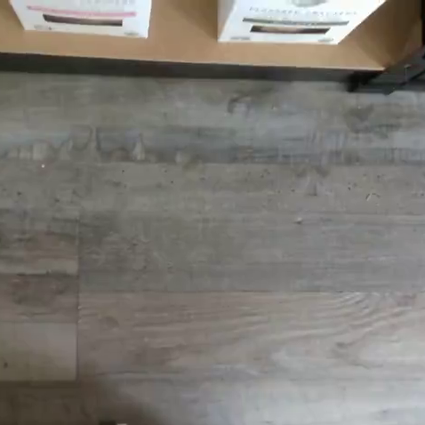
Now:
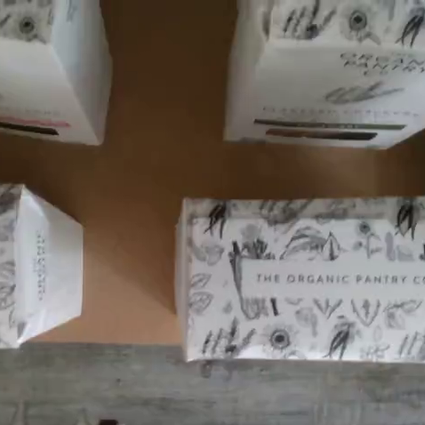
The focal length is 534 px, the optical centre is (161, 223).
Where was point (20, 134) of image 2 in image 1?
out of view
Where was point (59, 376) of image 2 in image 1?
[121, 110]
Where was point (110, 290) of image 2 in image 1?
[168, 21]
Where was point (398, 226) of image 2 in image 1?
out of view
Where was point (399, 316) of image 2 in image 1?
out of view
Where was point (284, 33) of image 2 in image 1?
out of view
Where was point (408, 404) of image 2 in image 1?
[379, 133]
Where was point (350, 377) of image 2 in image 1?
[337, 114]
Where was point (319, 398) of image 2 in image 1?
[314, 129]
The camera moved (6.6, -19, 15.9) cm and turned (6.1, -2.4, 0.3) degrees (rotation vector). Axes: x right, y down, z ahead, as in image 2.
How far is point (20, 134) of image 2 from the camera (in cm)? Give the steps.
Match in image 1: out of view, so can't triangulate
Estimated depth ≈ 38.9 cm
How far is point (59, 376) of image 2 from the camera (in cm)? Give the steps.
Match in image 1: (121, 110)
Lens distortion: small
Corrected for the turn = (121, 110) rotated by (-6.1, 2.4, -0.3) degrees = (143, 169)
Parallax in y = 169 - 376 = -207 px
Pixels from centre = 169 - 223 = -54 px
Depth = (focal length · move down - pixels from centre · move ahead) / parallax = (534 · (-19) - (-54) · 15.9) / (-207) = (-10146 - (-858.6)) / (-207) = -9287.4 / (-207) = 44.9 cm
